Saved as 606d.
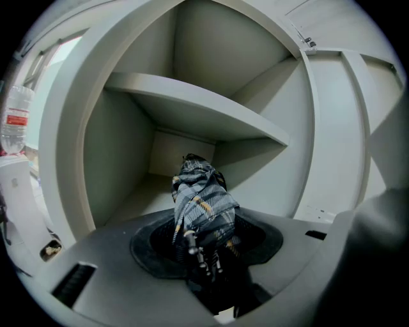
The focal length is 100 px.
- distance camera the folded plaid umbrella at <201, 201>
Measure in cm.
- Approximately 8.7 cm.
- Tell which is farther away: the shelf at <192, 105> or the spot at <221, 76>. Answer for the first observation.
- That's the spot at <221, 76>.
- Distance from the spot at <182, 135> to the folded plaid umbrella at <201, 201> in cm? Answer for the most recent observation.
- Around 38.4 cm.
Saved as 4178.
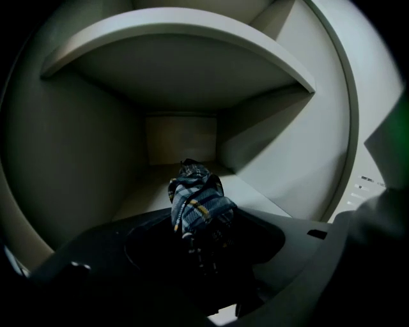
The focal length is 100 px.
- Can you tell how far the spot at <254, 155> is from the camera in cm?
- 20.2 cm.
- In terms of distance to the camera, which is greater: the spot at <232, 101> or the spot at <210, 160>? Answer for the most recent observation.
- The spot at <210, 160> is more distant.
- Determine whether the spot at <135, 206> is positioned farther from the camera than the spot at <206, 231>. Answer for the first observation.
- Yes.
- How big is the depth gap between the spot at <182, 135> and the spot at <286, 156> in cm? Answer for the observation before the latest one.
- The spot at <182, 135> is farther by 27.1 cm.
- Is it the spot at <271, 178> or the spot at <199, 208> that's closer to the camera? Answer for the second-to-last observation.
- The spot at <199, 208> is the nearer one.
